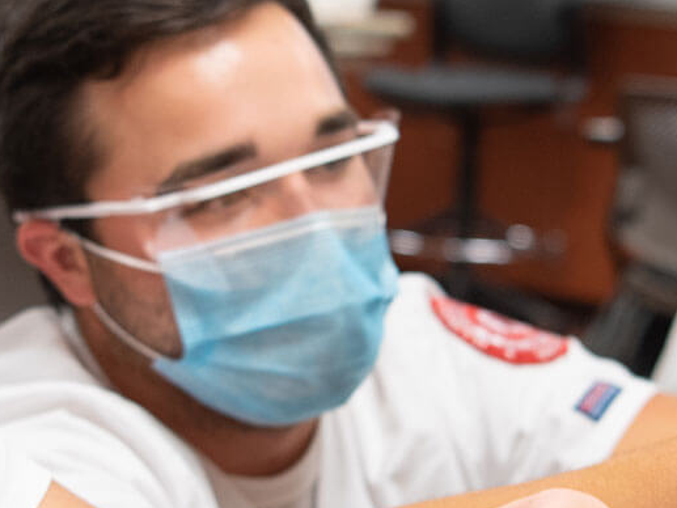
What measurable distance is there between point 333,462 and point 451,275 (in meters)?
3.78

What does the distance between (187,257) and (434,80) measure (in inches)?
150

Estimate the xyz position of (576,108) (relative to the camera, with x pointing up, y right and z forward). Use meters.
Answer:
(0.39, 0.64, 5.39)

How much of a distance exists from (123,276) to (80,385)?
8 centimetres

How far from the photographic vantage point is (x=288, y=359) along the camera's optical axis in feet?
4.30

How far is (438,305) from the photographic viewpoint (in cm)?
157

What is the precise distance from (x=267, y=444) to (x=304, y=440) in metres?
0.03

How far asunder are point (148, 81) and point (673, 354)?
0.71m

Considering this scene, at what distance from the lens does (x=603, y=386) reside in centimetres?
149

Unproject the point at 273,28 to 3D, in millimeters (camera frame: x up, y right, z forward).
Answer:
(155, -45, 1384)

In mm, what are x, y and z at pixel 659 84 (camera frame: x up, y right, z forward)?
(287, 543, 3417)

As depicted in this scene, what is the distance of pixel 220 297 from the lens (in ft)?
4.30

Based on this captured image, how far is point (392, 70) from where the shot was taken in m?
5.28

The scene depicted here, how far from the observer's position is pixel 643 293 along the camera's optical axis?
3394mm

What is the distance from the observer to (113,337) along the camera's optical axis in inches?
54.6

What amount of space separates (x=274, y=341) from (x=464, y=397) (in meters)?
0.25

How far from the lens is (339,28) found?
447cm

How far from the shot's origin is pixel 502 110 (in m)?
5.01
